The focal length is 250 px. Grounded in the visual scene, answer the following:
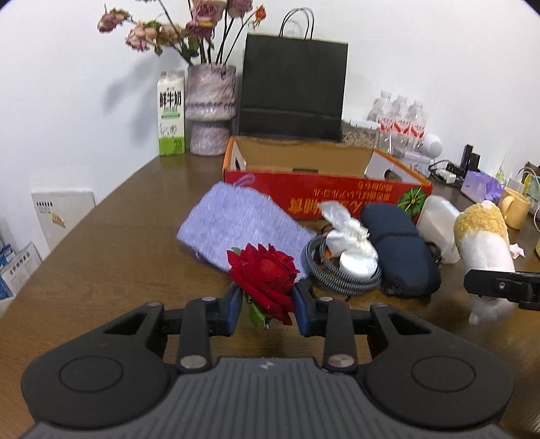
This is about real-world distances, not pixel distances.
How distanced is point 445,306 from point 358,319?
0.677ft

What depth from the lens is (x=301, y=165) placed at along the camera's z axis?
1.799 ft

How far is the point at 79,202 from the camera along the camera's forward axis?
0.80 m

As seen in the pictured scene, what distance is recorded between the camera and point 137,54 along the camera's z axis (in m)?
0.57

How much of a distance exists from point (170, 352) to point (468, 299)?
1.061ft

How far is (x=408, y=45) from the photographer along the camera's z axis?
1.792 feet

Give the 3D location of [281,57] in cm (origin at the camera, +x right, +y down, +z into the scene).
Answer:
(3.3, -40.9, 51.4)

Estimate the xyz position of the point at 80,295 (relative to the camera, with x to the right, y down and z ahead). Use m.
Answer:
(-0.193, 0.071, 0.200)

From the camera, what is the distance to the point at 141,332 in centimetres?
7.1

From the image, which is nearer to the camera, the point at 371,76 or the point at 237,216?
the point at 237,216

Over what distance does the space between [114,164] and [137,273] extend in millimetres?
697

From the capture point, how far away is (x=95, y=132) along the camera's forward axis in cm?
68.2

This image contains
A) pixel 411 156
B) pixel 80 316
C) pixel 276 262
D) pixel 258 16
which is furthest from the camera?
pixel 411 156

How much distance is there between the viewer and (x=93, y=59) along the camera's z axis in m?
0.55

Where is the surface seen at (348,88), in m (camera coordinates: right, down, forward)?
(0.239, -0.408, 0.639)

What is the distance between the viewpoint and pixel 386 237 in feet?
0.86

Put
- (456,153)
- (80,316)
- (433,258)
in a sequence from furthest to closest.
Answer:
(456,153)
(433,258)
(80,316)

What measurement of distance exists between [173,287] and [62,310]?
12.5cm

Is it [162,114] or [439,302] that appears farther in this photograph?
[162,114]

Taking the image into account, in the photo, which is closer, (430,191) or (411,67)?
(430,191)

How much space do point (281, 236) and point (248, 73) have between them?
468mm

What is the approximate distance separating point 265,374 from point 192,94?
0.64 meters

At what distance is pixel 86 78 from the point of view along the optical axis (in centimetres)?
58.1
